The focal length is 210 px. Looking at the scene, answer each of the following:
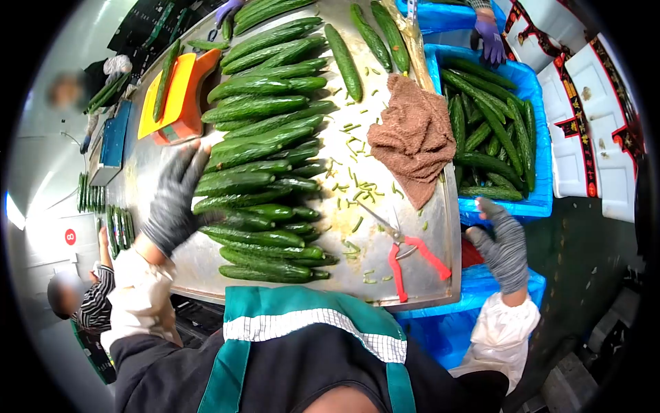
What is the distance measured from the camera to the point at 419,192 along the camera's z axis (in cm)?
34.9

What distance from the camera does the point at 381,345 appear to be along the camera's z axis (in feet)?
0.666

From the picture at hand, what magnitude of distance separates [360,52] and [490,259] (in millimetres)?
458

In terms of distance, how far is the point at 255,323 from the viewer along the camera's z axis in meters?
0.186

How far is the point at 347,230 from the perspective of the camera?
401mm

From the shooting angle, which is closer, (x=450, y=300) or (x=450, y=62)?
(x=450, y=300)

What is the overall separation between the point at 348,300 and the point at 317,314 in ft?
0.292

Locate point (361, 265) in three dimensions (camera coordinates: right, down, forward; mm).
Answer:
(62, 111, 397)

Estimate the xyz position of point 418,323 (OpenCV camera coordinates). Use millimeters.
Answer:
(251, 329, 500)

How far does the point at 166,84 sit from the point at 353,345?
0.712 meters

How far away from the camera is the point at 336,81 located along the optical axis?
1.272 feet

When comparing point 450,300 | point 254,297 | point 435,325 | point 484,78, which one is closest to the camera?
point 254,297

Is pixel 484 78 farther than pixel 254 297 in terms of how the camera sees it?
Yes

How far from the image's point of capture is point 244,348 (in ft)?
0.502

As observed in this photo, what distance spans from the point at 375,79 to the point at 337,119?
11.8cm

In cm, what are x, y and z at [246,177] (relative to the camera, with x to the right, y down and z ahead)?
(-12.7, -4.7, 30.1)

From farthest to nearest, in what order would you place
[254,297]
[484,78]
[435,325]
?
[435,325] → [484,78] → [254,297]

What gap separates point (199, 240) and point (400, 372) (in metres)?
0.578

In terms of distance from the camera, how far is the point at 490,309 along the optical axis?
234 mm

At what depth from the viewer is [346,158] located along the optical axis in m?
0.394

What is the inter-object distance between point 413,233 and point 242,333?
32.0cm

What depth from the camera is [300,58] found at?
36.4 centimetres
